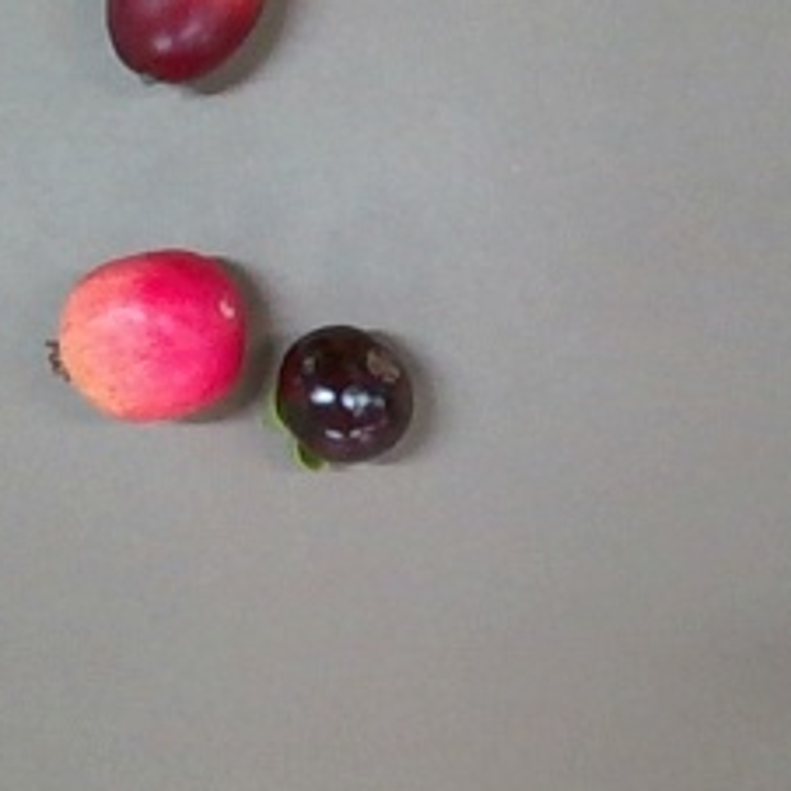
Q1. Would the loose fruit at (152,337) be narrow enough to fit between fingers spread 20cm apart?
A1. yes

Q2. To be horizontally centred in the wrist-camera photo, does the loose fruit at (152,337) need to move right or left?
A2. right

